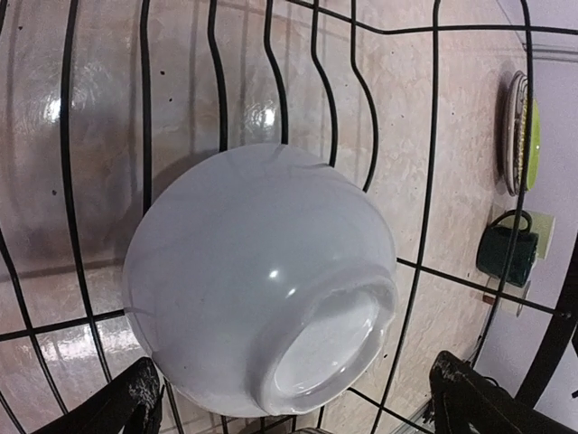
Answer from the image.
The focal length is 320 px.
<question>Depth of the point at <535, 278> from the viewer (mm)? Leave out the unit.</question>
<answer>589</answer>
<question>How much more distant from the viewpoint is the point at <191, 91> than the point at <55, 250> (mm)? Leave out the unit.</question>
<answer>23</answer>
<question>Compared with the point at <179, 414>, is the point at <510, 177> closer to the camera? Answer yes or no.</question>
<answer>No.</answer>
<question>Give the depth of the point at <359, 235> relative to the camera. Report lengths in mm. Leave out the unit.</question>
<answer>99</answer>
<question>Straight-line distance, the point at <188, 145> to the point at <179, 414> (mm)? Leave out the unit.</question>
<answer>156</answer>
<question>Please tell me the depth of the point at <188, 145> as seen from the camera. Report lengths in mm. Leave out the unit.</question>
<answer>135</answer>
